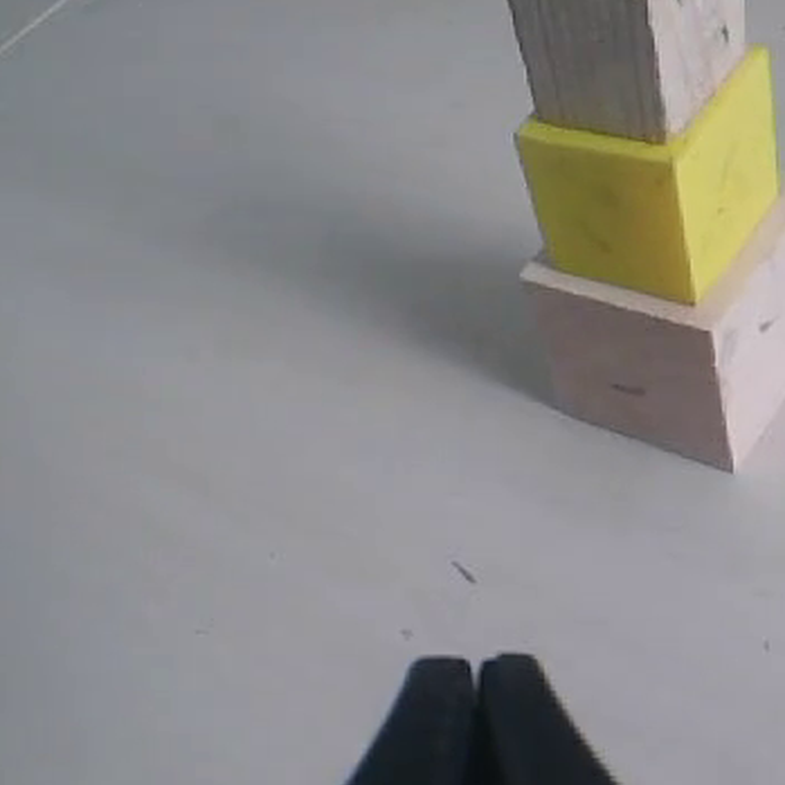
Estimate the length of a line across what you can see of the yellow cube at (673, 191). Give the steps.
True size: about 8.2 cm
Edges: (543, 233), (776, 159)
Size in the image = sqrt((776 - 543)^2 + (233 - 159)^2) = 244 px
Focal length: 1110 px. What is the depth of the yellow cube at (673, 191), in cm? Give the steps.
Distance from the camera = focal length * true size / size in the image = 1110 * 8.2 / 244 = 37.3 cm
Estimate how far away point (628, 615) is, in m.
0.393
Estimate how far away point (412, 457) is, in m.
0.470
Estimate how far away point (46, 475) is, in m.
0.530
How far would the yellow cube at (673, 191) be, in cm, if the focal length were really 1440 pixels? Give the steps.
Distance from the camera = focal length * true size / size in the image = 1440 * 8.2 / 244 = 48.4 cm
